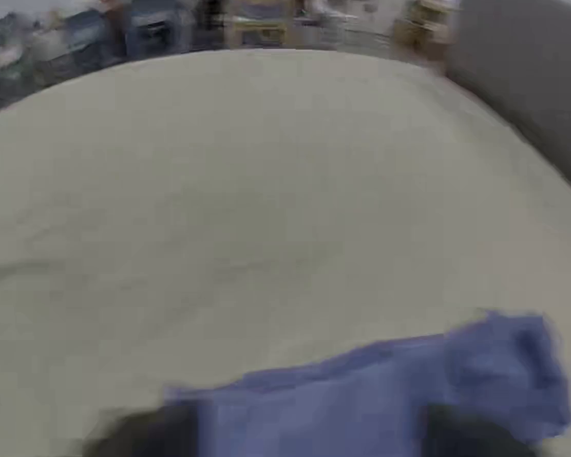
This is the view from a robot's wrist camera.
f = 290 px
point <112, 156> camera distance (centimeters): 48
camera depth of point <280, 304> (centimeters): 29
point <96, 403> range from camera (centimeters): 20
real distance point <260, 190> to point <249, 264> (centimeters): 13
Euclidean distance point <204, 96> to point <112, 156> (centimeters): 28
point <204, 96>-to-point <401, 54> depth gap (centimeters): 321
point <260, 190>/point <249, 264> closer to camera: point <249, 264>
